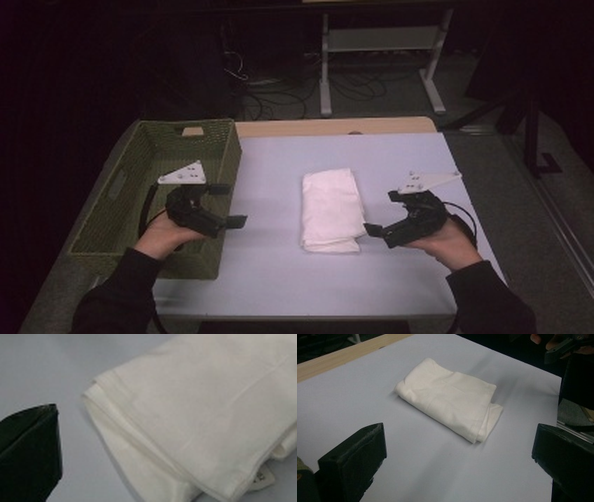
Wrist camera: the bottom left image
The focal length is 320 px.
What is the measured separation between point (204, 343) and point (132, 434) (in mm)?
93

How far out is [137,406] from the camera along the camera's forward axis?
0.792ft

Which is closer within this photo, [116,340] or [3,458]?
[3,458]

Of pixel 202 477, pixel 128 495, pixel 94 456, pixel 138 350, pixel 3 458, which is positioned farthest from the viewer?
pixel 138 350

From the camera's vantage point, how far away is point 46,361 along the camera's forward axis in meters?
0.31

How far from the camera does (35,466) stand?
7.2 cm

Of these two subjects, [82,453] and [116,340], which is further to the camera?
[116,340]

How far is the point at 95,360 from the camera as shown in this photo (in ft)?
0.99

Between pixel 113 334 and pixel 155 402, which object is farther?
pixel 113 334

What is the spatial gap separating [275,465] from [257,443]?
40 mm

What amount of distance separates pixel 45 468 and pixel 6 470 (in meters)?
0.01

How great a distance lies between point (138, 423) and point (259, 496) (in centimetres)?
9.6

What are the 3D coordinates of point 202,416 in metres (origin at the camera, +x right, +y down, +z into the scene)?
(0.038, -0.001, 0.223)

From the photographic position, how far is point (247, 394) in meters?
0.22

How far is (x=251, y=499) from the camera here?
211 millimetres

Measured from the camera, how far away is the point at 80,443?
0.846ft

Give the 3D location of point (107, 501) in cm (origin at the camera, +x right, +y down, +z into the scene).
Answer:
(-2.7, 5.6, 22.9)

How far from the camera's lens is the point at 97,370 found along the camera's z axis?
294 mm

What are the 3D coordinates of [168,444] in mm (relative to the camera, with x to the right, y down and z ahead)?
(14, 18, 222)

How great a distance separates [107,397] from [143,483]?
7.0cm

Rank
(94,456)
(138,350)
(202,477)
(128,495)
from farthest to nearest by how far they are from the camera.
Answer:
1. (138,350)
2. (94,456)
3. (128,495)
4. (202,477)

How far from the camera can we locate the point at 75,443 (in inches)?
10.18

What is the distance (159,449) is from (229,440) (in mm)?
48
